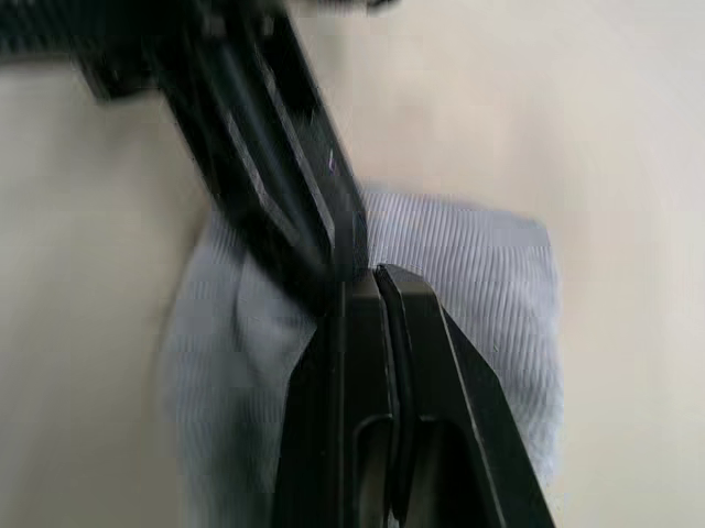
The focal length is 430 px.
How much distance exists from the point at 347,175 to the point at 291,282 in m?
0.03

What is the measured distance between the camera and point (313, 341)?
6.8 centimetres

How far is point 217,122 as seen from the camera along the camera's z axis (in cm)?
9.0

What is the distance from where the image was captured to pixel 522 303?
9.9cm

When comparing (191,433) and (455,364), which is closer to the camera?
(455,364)

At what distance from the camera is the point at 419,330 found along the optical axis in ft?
0.22

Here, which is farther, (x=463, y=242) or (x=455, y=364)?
(x=463, y=242)

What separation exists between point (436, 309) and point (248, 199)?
0.05 meters

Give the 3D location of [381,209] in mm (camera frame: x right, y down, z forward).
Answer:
(8, -14, 112)

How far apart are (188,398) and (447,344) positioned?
5.9 cm

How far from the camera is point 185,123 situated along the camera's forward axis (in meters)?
0.09

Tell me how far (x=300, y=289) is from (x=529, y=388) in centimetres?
5.2

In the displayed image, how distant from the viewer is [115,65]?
0.306 feet

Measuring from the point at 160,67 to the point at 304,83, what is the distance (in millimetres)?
31

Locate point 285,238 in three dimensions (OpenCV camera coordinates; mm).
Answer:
(-14, -5, 93)

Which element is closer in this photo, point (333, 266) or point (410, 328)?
point (410, 328)

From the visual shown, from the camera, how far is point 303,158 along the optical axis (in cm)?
9.5

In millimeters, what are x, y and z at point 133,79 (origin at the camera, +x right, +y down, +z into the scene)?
(-51, -43, 99)

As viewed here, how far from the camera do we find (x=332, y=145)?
102mm

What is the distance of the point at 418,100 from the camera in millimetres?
166

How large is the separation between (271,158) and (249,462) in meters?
0.06
